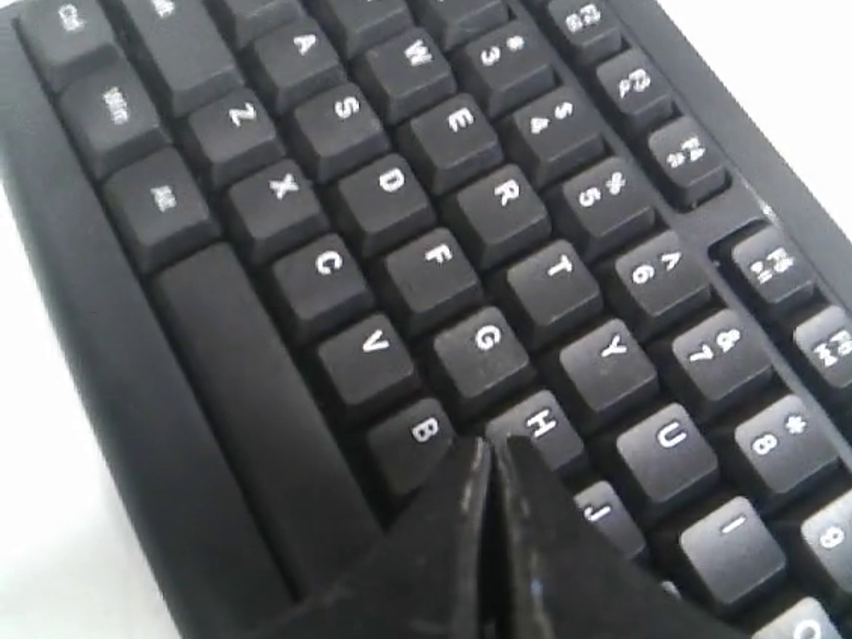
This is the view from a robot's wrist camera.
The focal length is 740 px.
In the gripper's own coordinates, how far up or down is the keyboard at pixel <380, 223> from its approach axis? up by 4.1 centimetres
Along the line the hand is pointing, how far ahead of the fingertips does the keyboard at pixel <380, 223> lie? 4.2 centimetres
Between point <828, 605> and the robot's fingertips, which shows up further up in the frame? the robot's fingertips
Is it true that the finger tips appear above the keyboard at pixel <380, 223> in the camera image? no
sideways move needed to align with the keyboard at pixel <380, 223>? left by 2.1 centimetres
